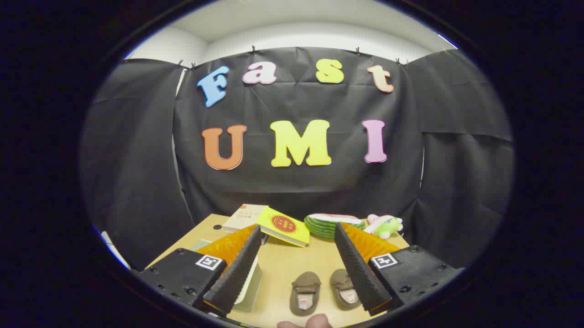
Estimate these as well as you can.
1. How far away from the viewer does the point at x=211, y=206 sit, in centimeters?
about 92 centimeters
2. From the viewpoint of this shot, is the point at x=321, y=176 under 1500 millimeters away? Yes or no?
yes
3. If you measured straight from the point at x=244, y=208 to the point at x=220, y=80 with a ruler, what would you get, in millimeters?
about 1020 millimeters
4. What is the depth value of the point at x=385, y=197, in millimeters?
about 870 millimeters
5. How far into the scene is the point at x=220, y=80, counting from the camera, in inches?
about 31 inches
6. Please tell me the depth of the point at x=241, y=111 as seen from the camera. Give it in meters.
about 0.83 meters
